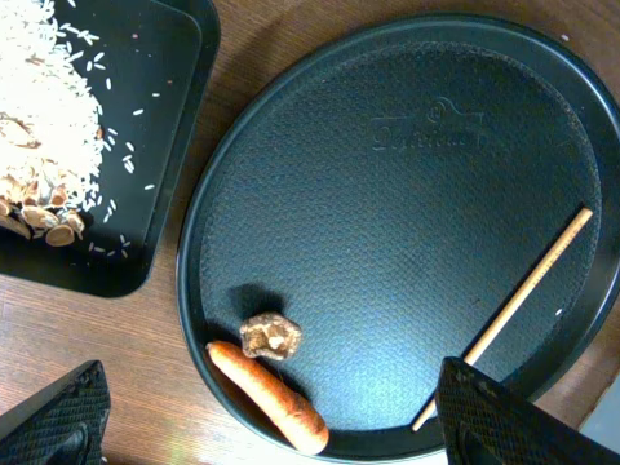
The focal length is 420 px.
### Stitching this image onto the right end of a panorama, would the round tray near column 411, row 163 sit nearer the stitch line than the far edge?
no

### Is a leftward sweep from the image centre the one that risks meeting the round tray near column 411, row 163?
no

